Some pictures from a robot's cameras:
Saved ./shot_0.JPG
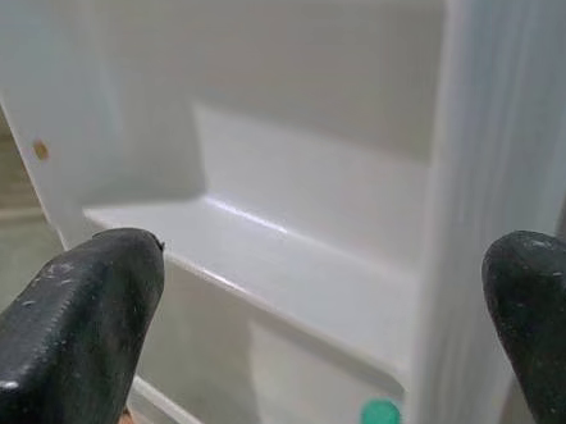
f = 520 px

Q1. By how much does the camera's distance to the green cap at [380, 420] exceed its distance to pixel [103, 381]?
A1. 0.298m

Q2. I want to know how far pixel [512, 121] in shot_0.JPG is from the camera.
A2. 0.184m

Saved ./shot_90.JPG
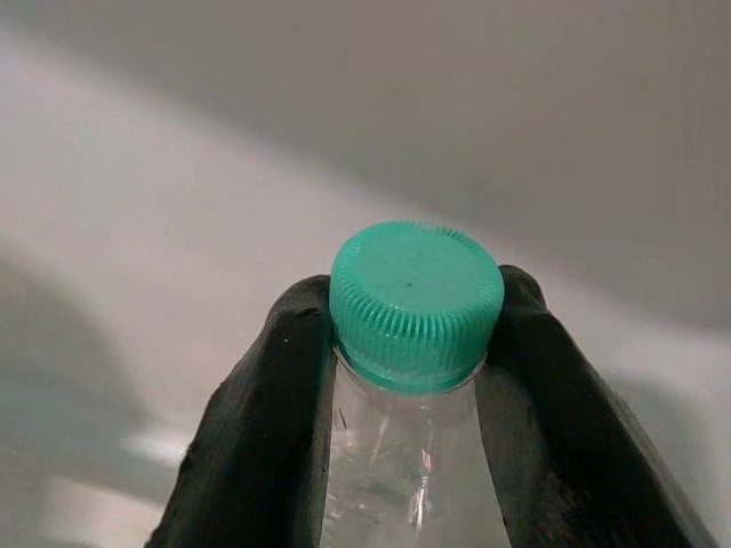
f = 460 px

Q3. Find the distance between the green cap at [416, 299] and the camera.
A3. 0.076m

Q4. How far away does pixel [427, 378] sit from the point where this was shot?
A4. 0.079m

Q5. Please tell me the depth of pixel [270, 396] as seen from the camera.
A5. 0.062m

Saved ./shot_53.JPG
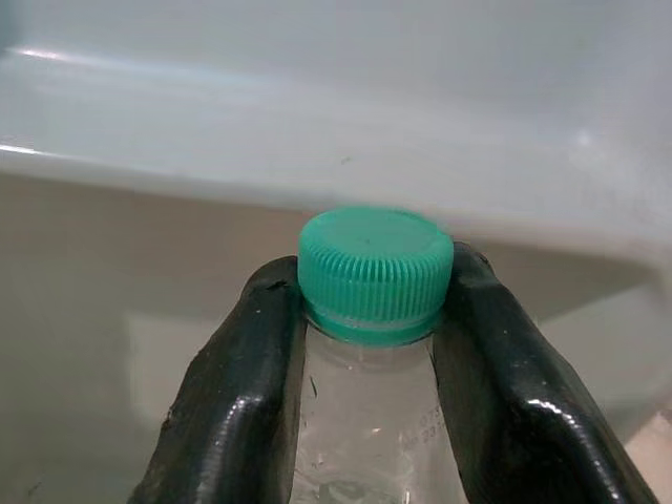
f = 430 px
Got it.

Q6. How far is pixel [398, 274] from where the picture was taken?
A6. 0.070m

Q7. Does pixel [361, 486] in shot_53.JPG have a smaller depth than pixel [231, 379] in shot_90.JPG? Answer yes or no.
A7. No

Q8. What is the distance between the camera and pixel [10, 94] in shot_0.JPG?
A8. 0.388m

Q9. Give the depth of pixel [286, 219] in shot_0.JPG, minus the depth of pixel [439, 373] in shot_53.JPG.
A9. 0.283m

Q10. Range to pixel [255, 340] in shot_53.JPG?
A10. 0.064m

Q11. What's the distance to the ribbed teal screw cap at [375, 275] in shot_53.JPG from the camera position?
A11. 0.071m

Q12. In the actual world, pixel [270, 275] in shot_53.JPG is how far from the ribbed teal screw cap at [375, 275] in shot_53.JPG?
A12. 0.021m

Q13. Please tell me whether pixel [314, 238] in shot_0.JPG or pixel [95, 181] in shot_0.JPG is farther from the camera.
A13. Pixel [95, 181] in shot_0.JPG

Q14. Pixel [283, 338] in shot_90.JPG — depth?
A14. 0.071m

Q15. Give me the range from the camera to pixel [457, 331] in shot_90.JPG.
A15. 0.074m

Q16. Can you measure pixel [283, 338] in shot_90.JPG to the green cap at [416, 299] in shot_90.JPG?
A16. 0.022m

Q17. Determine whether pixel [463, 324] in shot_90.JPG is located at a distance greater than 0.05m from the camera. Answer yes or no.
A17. Yes

